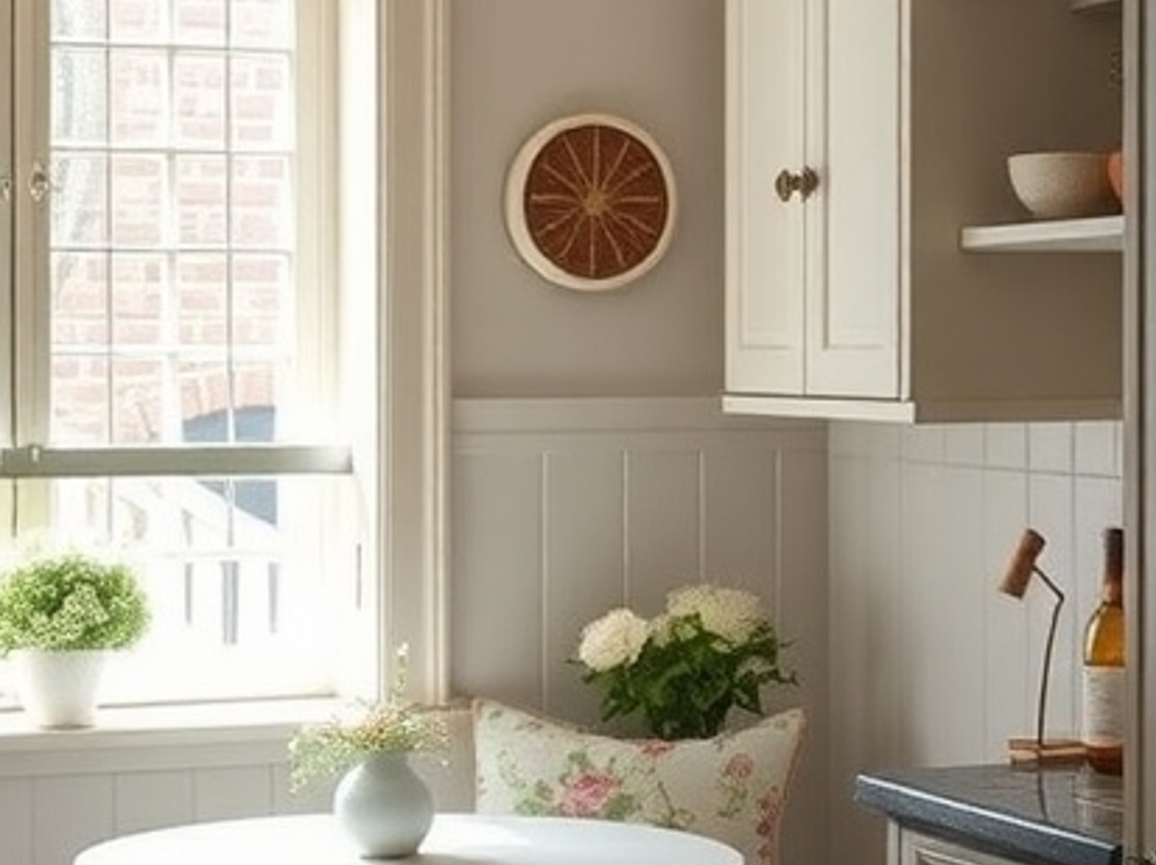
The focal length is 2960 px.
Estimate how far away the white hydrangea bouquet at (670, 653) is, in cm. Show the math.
Opposite edges: (593, 694), (780, 638)
True size ≈ 29.3 cm
Size in pixels = √((780 - 593)² + (694 - 638)²) = 195 px
Depth = focal length · true size / size in pixels = 2960 · 29.3 / 195 = 444.8 cm
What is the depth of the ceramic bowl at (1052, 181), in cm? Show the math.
Opposite edges: (1009, 186), (1109, 186)
True size ≈ 12.7 cm
Size in pixels = 1109 - 1009 = 100 px
Depth = focal length · true size / size in pixels = 2960 · 12.7 / 100 = 375.9 cm
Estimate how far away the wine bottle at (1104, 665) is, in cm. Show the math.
Opposite edges: (1105, 531), (1105, 772)
True size ≈ 26.4 cm
Size in pixels = 772 - 531 = 241 px
Depth = focal length · true size / size in pixels = 2960 · 26.4 / 241 = 324.2 cm
